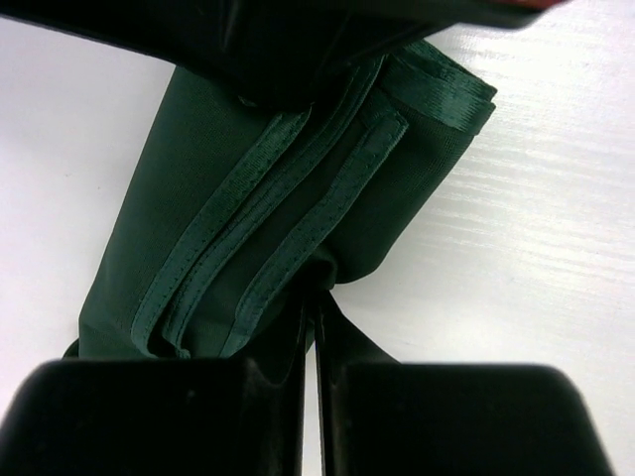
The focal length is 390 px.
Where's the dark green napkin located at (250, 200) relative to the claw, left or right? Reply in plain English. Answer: left
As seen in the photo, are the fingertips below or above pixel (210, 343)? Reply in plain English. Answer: In the photo, the fingertips are above pixel (210, 343).
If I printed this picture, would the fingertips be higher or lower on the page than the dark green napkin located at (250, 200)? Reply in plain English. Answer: In the picture, the fingertips appear lower than the dark green napkin located at (250, 200).
